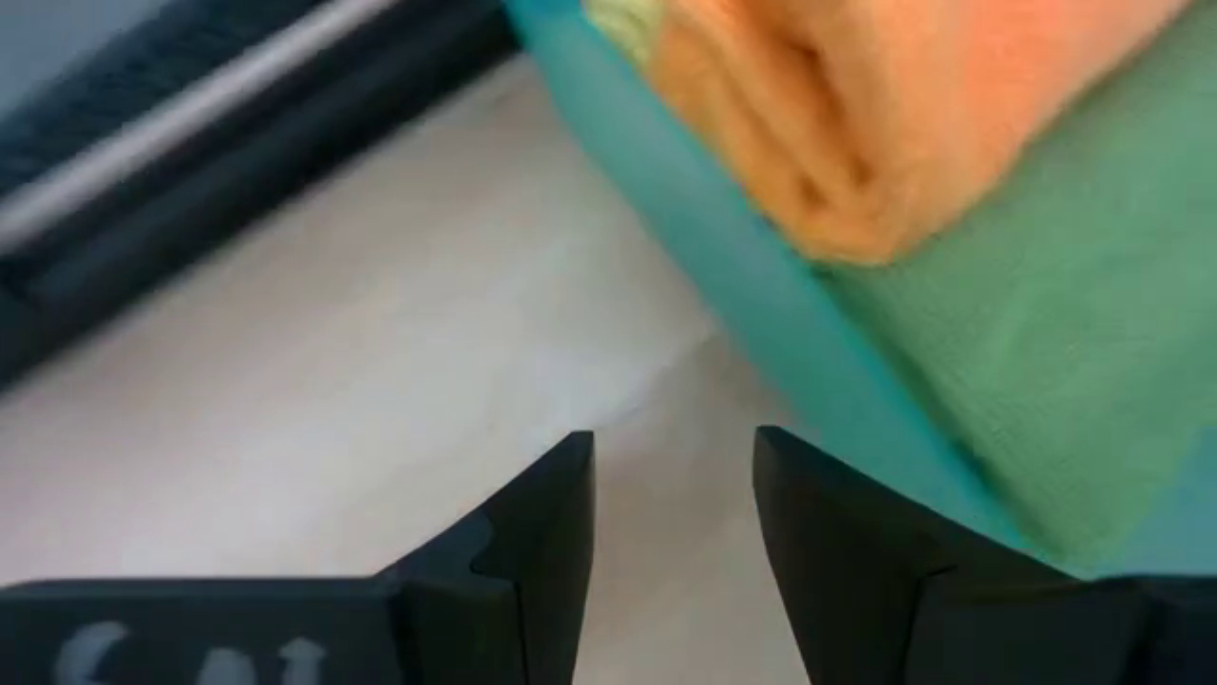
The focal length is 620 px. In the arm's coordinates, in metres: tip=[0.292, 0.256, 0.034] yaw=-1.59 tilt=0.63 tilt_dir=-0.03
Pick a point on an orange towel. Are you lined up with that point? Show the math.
Orange towel: pixel (913, 96)
Where the gripper would land, going straight down: (655, 473)
Offset right in the picture ~ 0.034 m
Offset up in the picture ~ 0.049 m
Picture right, in the arm's axes = (cos(yaw), sin(yaw)) = (cos(-1.59), sin(-1.59)) = (-0.019, -1.000)
Picture up, in the arm's axes = (-sin(yaw), cos(yaw)) = (1.000, -0.019)
Move = offset right * picture right + offset up * picture up = 0.034 * (-0.019, -1.000) + 0.049 * (1.000, -0.019) = (0.048, -0.035) m
Target = tip + move = (0.292, 0.256) + (0.048, -0.035) = (0.340, 0.221) m
Distance to move = sqrt(0.048**2 + (-0.035)**2) = 0.059 m
Lined up (within 0.02 m)? 0.059 >= 0.02, so no
